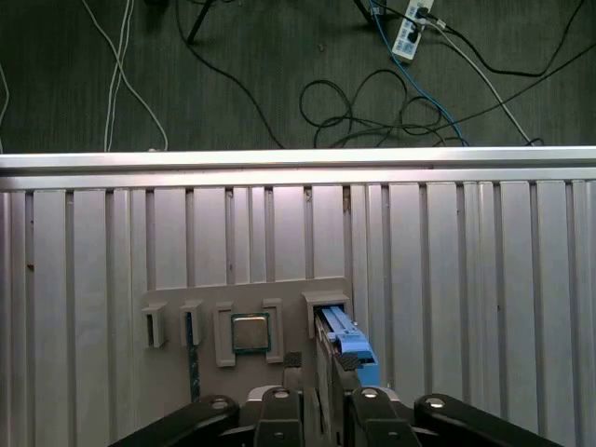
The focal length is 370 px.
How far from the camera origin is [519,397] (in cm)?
38.2

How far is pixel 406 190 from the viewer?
38.5 cm

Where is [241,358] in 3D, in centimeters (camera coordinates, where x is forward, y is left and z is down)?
(36.3, 5.3, 12.9)

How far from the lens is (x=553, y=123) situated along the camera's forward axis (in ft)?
4.20

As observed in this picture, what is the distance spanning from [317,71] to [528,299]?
105.5cm

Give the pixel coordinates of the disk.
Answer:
(342,334)

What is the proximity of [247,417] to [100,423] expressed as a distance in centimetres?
34.3

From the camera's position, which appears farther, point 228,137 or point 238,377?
point 228,137

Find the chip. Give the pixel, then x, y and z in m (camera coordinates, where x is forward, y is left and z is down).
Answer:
(250,332), at (0.352, 0.044, 0.100)

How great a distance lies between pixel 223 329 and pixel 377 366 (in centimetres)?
18.1

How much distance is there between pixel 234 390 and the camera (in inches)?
14.24

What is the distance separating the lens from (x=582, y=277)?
1.279 feet

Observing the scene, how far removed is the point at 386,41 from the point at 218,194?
1.11 metres

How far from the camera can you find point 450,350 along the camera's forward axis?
1.251 ft

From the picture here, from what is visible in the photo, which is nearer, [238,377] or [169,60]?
[238,377]

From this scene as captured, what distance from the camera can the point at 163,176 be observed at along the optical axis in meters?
0.37

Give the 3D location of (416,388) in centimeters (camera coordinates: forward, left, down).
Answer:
(37.8, -12.4, 16.6)

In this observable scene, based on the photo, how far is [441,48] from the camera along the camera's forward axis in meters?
1.26
